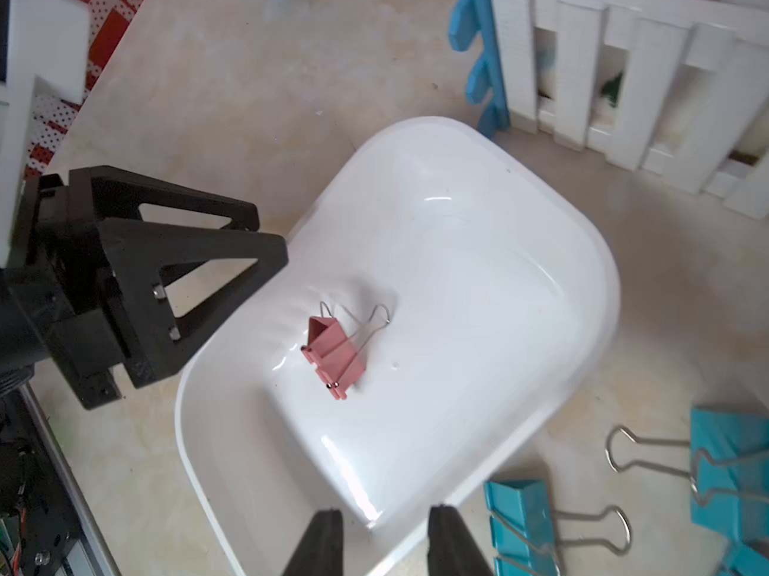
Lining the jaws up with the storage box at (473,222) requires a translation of 5.9 centimetres to the right and 2.2 centimetres up.
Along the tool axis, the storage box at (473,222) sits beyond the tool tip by 19.5 centimetres.
